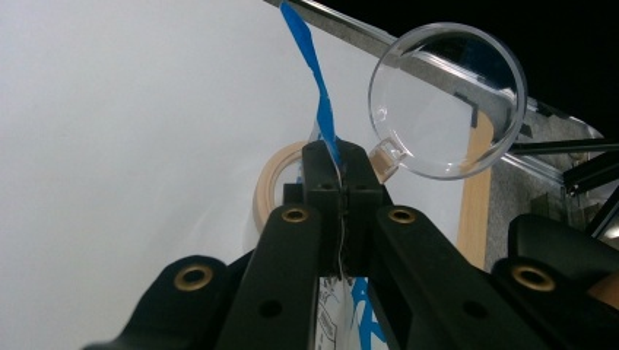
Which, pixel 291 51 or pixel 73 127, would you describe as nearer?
pixel 73 127

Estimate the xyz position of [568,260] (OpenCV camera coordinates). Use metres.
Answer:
(0.303, 0.100, 0.367)

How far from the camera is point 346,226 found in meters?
0.09

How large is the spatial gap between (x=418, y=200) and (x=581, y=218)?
53.55 inches

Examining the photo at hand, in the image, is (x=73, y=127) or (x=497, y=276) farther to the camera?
(x=73, y=127)

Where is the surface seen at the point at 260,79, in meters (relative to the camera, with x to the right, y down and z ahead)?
(-0.051, -0.101, 0.333)

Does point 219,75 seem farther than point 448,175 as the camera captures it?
Yes

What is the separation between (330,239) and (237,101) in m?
0.25

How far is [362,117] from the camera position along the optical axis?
0.35 m

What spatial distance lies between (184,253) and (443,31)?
0.718 ft

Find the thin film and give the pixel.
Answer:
(337, 156)

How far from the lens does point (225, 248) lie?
0.24m

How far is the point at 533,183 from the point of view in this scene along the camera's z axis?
127.1 centimetres

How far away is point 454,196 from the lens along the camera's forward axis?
12.98 inches

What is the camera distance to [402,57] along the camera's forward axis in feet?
0.55

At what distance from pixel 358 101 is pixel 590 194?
1.48m

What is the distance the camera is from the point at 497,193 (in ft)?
3.92

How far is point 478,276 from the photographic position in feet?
0.19
